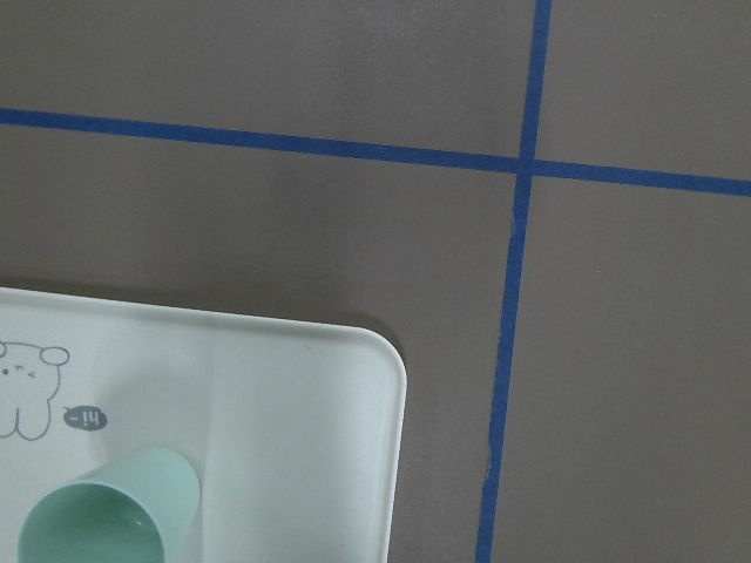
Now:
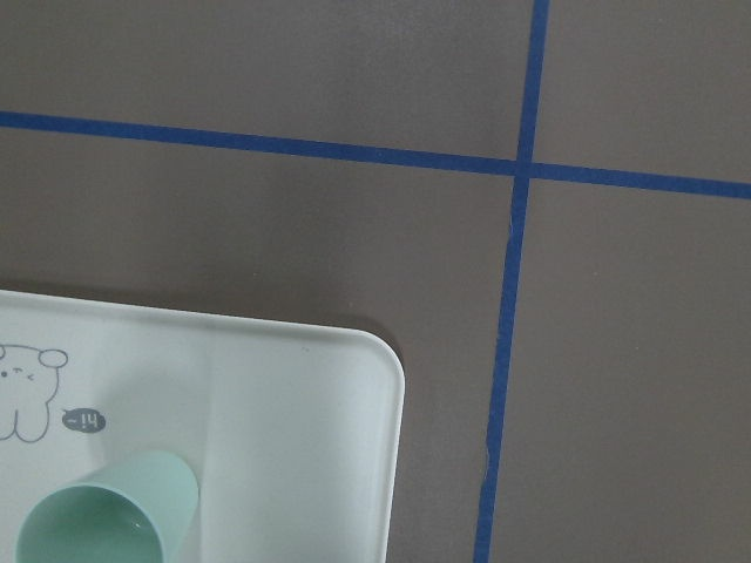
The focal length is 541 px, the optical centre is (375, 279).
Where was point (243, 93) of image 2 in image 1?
[245, 90]
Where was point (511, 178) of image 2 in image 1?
[513, 176]
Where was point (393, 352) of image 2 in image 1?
[395, 350]
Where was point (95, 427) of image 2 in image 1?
[96, 425]
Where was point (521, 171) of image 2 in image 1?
[524, 169]
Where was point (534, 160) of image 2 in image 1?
[537, 157]
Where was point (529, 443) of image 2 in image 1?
[531, 442]
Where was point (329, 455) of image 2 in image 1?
[330, 453]
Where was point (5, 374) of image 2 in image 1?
[6, 372]
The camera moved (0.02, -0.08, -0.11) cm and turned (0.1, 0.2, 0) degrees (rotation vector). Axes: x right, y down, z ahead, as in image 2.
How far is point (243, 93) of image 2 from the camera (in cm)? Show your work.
Match in image 1: (245, 90)
Lens distortion: small
Without the rotation = (245, 90) rotated by (-0.1, -0.2, 0) degrees = (243, 91)
Disparity in y = 91 − 93 = -2 px, too small to triangulate
Depth by eye ≈ 34.9 cm
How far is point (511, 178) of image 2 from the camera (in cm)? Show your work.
Match in image 1: (513, 176)
Lens distortion: small
Without the rotation = (513, 176) rotated by (-0.1, -0.2, 0) degrees = (511, 177)
Disparity in y = 177 − 178 = -1 px, too small to triangulate
Depth by eye ≈ 34.9 cm
